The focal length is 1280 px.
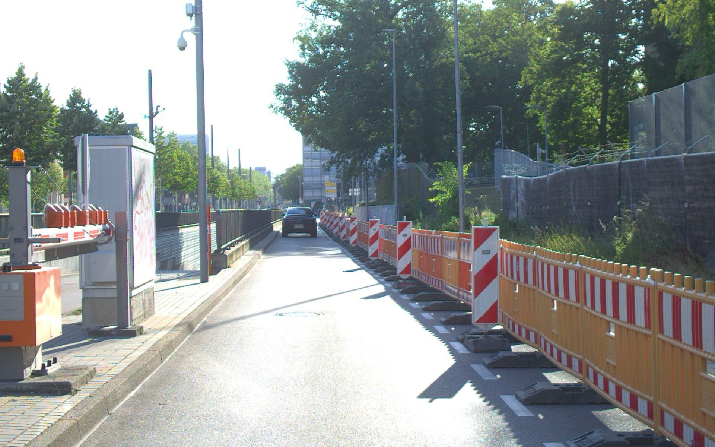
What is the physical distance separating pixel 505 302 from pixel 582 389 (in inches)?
112

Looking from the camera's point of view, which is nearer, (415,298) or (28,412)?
(28,412)

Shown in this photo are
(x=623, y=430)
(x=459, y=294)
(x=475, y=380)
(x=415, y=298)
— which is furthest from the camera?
(x=415, y=298)

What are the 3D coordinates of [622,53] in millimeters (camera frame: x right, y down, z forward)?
(14083, -8663, 67163)

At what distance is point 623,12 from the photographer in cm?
6774

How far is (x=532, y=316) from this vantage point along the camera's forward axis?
1305cm

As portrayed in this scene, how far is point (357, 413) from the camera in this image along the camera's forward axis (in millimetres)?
9524

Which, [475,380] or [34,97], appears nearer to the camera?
[475,380]

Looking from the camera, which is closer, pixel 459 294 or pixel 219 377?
pixel 219 377

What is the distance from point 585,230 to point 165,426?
20925 millimetres

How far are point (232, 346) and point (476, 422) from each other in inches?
211

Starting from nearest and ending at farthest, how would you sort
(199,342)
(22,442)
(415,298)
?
(22,442), (199,342), (415,298)

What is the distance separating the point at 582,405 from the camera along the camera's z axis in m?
9.66

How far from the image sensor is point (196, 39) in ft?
78.5

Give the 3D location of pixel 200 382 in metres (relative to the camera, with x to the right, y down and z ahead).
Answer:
(-1.37, 1.43, 11.25)

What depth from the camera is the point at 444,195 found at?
61.7 meters

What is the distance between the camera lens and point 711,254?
19.1 metres

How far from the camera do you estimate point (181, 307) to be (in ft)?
59.0

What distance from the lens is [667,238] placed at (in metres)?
21.7

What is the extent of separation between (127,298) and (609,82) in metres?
57.1

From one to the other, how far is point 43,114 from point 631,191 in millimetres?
21450

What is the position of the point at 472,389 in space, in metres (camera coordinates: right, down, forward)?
(1.00, 1.45, 10.88)

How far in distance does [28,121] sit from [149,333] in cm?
2753
